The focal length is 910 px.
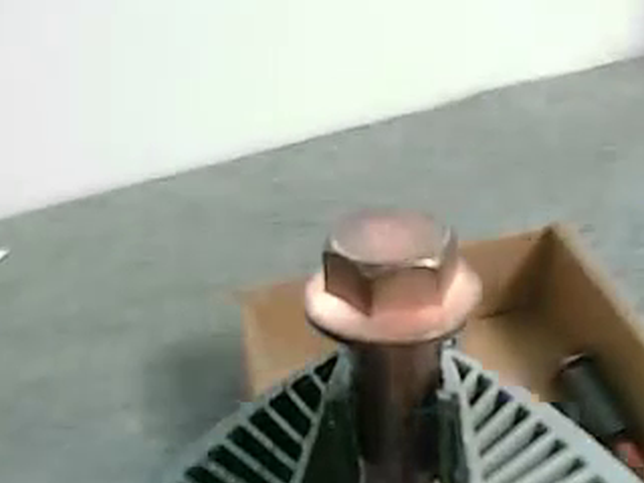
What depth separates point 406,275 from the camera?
0.375 feet

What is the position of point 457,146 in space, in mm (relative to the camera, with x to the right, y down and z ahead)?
(86, -61, 575)

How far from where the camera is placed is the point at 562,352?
1.307 feet

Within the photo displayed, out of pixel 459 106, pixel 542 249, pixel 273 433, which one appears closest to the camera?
pixel 273 433

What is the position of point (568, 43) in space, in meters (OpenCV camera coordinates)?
(0.176, -0.142, 0.641)

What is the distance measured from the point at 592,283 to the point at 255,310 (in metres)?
0.14

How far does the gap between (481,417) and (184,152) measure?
448 mm

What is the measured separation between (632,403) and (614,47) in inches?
15.29

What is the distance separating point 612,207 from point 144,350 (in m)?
0.28

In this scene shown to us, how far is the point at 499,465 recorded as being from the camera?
10.3 centimetres

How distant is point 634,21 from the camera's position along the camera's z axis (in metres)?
0.66

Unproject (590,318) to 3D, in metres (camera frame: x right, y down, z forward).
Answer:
(0.114, 0.033, 0.378)

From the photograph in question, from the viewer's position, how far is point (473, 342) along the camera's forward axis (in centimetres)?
42.1

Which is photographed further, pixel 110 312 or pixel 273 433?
pixel 110 312

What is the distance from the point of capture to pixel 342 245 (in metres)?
0.12

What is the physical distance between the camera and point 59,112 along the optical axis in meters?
0.50

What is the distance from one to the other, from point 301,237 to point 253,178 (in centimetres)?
6.6

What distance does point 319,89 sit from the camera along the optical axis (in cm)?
56.3

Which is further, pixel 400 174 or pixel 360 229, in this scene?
pixel 400 174

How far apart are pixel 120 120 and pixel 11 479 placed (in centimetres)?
21.6

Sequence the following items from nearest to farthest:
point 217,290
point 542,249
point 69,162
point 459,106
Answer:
point 542,249, point 217,290, point 69,162, point 459,106

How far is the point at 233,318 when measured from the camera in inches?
17.53
